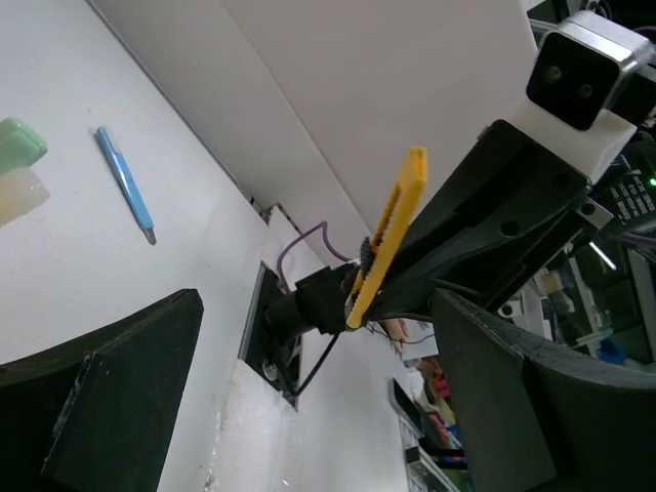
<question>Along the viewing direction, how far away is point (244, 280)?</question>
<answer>0.588 metres</answer>
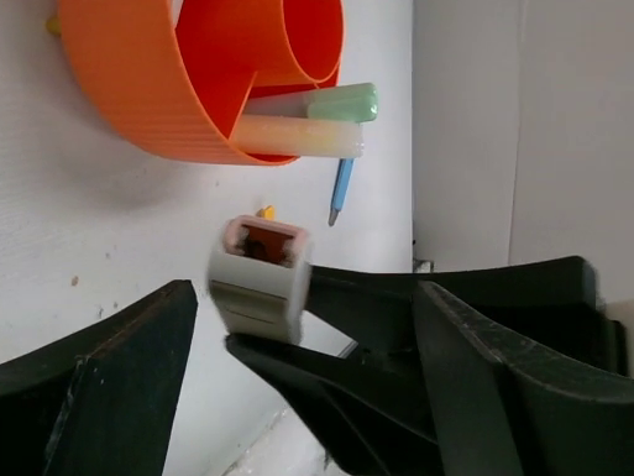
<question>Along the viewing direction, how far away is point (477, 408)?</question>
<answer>0.090 metres</answer>
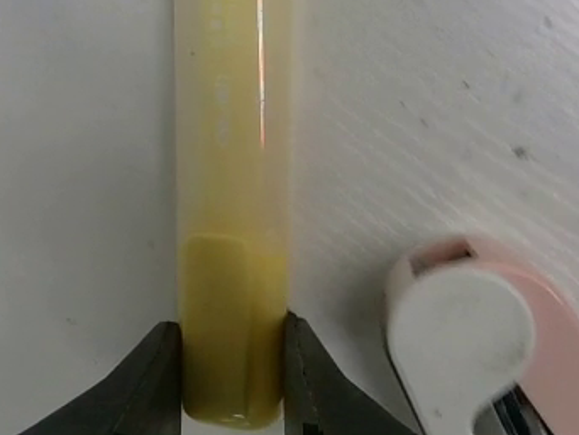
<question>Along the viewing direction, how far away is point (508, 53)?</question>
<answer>0.135 metres</answer>
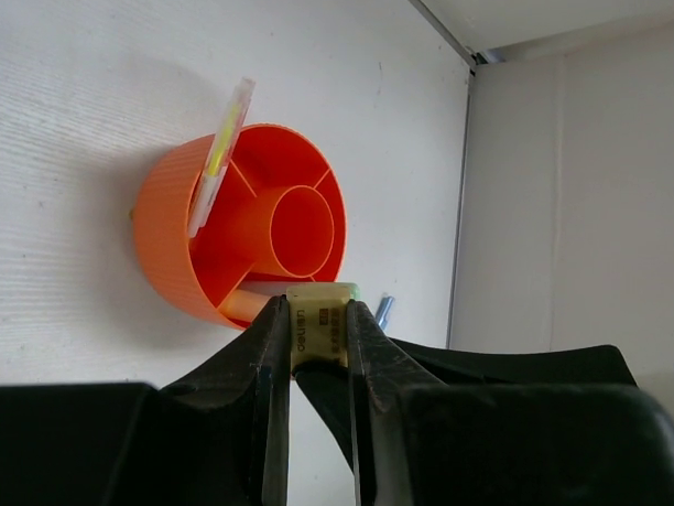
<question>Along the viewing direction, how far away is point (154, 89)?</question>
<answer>0.330 metres</answer>
